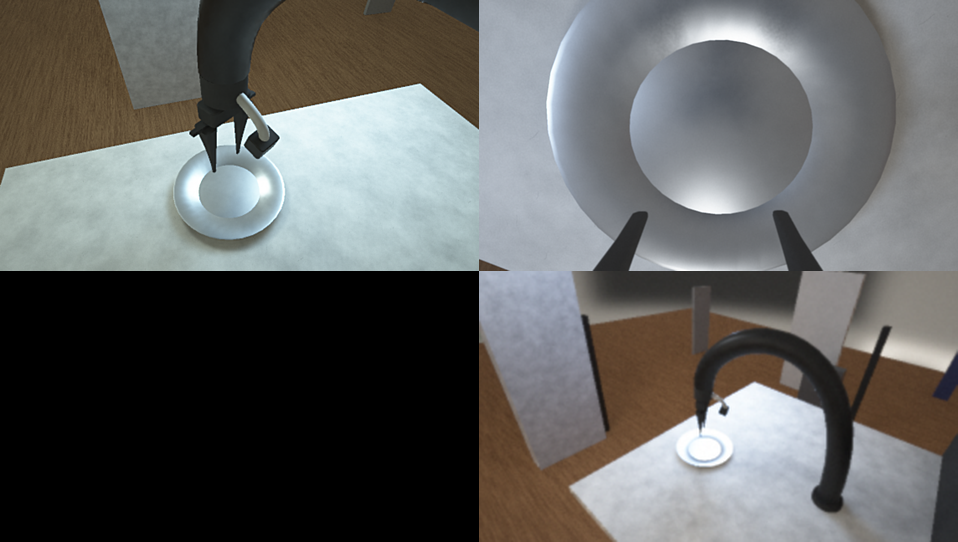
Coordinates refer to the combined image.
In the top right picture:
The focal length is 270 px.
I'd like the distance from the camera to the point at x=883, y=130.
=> 15.9 cm
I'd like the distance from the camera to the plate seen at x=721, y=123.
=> 16.9 cm
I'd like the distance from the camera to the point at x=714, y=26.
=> 14.9 cm
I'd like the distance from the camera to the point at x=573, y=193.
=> 17.1 cm
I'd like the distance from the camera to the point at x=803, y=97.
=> 16.4 cm
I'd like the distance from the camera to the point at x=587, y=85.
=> 15.4 cm
